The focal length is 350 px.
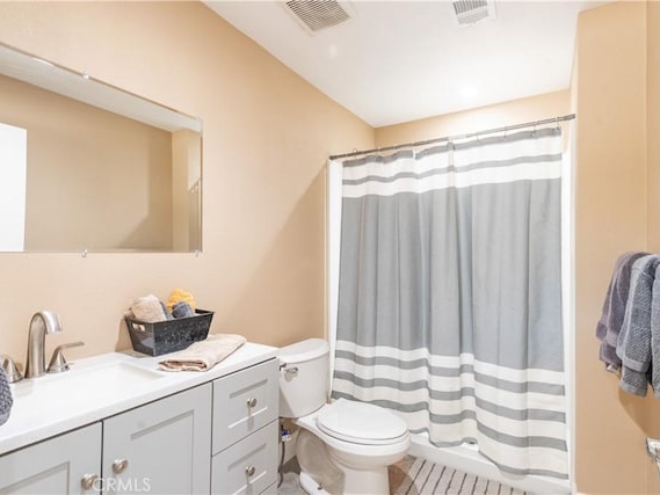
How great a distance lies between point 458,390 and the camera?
2069 millimetres

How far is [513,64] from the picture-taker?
212 cm

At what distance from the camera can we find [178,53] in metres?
1.58

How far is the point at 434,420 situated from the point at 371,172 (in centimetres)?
163

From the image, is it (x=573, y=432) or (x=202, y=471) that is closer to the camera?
(x=202, y=471)

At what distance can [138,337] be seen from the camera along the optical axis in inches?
52.2

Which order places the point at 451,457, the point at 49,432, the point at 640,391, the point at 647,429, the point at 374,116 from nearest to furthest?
1. the point at 49,432
2. the point at 640,391
3. the point at 647,429
4. the point at 451,457
5. the point at 374,116

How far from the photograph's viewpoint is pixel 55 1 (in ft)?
3.91

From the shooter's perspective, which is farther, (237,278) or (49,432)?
(237,278)

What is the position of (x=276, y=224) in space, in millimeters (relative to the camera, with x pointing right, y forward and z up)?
(-320, 2109, 140)

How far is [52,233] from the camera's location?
1205 mm

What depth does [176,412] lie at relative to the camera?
3.46 ft

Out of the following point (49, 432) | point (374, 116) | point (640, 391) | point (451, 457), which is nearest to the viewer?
point (49, 432)

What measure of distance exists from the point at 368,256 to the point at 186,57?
1.51 meters

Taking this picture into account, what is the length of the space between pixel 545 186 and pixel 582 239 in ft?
1.14

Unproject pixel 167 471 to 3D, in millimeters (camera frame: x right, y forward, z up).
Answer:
(-476, 1034, -658)

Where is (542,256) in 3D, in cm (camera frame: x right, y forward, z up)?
(113, 182, -5)

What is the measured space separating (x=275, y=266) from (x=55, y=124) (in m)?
1.20

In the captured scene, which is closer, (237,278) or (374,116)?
(237,278)

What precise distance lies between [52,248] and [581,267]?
2177 mm

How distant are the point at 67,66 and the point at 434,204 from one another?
1.85 meters

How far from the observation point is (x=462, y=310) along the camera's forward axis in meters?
2.07

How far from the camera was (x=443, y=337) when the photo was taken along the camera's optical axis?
6.85 ft
